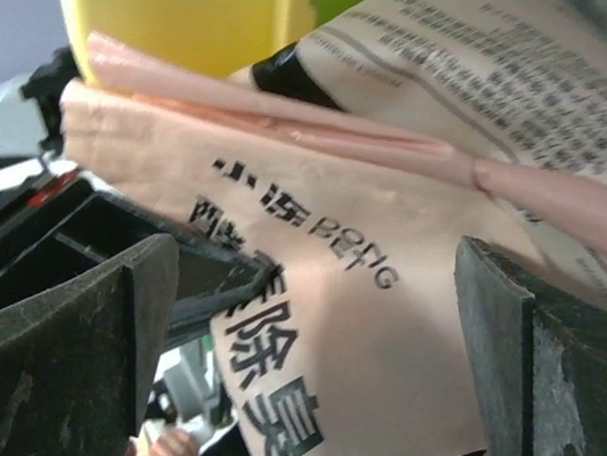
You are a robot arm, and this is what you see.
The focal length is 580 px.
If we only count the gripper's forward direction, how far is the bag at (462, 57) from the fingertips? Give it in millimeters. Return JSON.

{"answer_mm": 39}

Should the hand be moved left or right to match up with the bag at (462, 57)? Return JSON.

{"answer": "right"}

